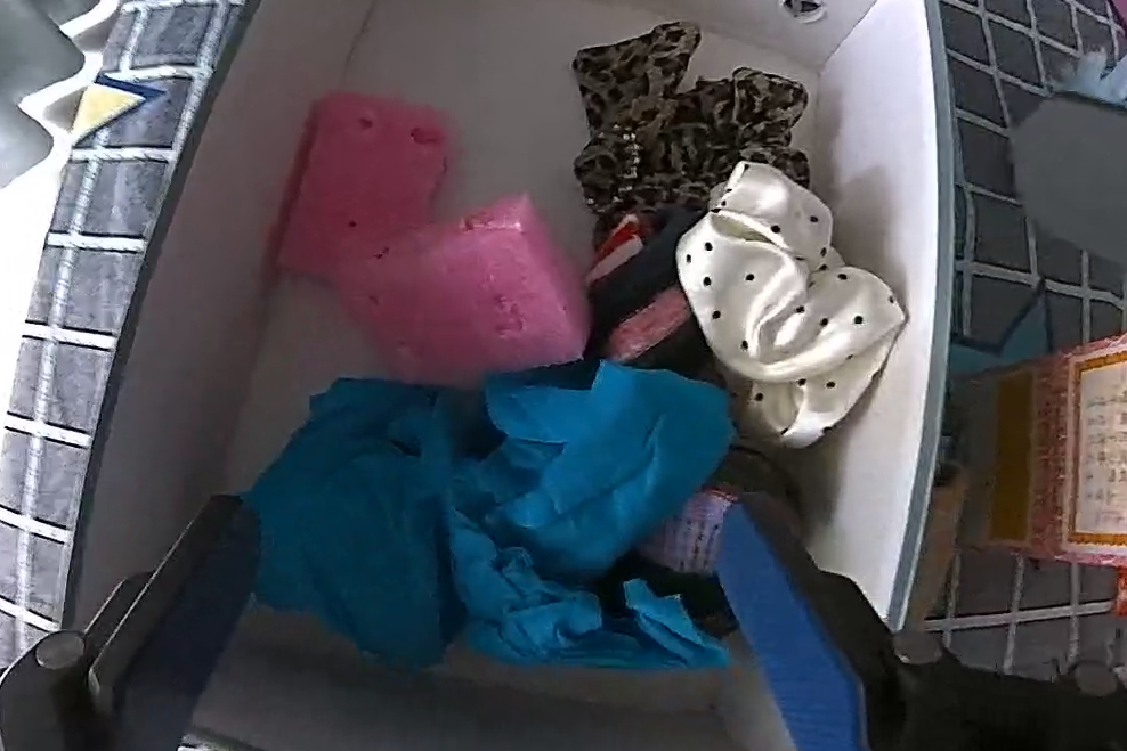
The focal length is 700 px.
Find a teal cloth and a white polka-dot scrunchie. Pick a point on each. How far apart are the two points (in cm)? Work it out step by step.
Teal cloth: at (424, 519), depth ≈ 18.4 cm
White polka-dot scrunchie: at (799, 328), depth ≈ 17.8 cm
Difference across the image ≈ 11.4 cm
Depth difference = 18.4 − 17.8 = 0.6 cm
Total distance = √(difference across the image² + depth difference²) = √(11.4² + 0.6²) = 11.4 cm
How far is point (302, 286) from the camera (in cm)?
24.5
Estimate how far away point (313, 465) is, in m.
0.199
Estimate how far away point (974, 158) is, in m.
0.262
